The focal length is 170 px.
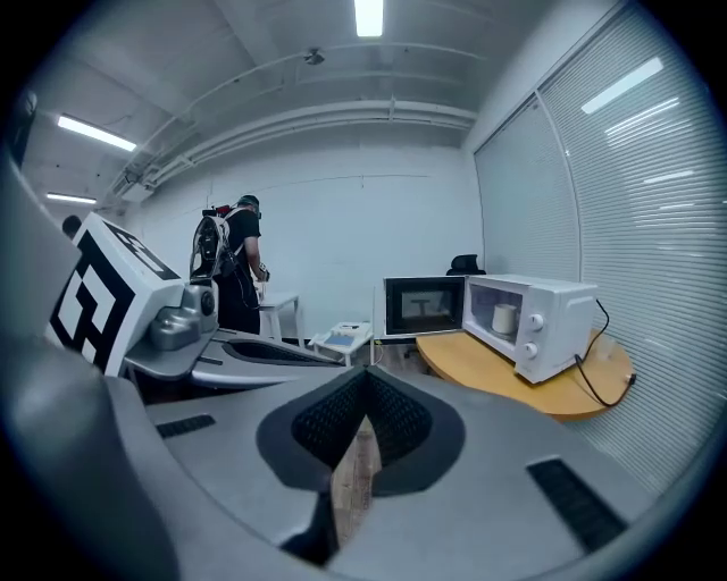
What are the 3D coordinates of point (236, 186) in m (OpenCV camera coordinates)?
(-1.999, -1.538, 2.060)

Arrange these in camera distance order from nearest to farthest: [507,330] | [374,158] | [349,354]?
[507,330], [349,354], [374,158]

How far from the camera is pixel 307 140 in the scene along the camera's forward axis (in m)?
1.953

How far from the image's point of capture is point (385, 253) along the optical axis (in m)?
2.083

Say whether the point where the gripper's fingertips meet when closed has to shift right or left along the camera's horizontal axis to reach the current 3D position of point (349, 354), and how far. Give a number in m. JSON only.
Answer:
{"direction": "left", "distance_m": 0.121}

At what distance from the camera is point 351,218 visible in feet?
6.775

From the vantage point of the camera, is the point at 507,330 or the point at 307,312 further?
the point at 307,312

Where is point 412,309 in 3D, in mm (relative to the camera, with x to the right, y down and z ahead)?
(200, 100, 715)

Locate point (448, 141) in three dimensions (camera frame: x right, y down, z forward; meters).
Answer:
(1.165, -2.063, 1.870)

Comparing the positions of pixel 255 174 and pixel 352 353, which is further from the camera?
pixel 255 174

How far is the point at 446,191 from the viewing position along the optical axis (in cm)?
194.6

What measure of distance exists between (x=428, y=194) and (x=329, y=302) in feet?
6.194

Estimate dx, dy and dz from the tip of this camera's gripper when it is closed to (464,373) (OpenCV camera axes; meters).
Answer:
(0.293, 0.205, 0.323)

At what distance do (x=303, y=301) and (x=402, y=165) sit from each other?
223.3cm

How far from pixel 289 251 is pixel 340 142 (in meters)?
1.674

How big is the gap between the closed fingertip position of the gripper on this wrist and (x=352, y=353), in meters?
1.258

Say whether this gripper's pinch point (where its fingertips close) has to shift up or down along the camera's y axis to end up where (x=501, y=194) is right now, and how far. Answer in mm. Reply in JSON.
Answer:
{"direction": "up", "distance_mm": 974}

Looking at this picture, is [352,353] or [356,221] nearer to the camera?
[352,353]

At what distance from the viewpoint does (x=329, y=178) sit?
6.633ft

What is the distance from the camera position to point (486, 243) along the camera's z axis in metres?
1.714

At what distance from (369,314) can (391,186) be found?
1673 millimetres

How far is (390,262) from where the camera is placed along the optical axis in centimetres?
209.1

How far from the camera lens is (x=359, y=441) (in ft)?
2.856

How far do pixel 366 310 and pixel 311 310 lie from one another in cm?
72.1

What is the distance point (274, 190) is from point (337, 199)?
3.131 ft

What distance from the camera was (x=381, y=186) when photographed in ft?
6.589

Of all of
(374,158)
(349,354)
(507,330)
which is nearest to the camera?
(507,330)
